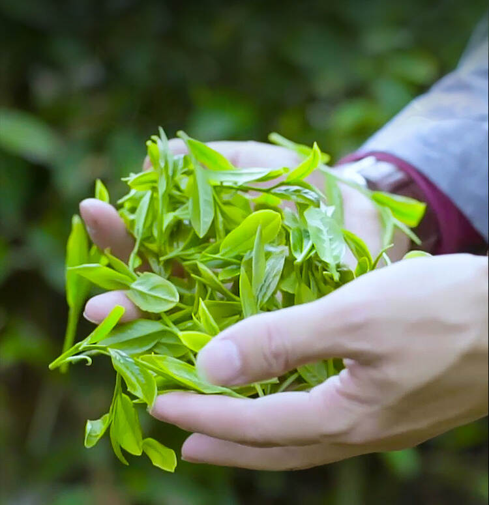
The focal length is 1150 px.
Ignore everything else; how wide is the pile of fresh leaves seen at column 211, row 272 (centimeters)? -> 12.7 centimeters.
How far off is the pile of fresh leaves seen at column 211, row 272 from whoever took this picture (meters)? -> 0.422 meters.
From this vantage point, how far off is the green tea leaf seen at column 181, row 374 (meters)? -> 0.395 meters.
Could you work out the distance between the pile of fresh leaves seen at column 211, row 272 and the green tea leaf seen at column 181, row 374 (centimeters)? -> 4.5 centimeters.
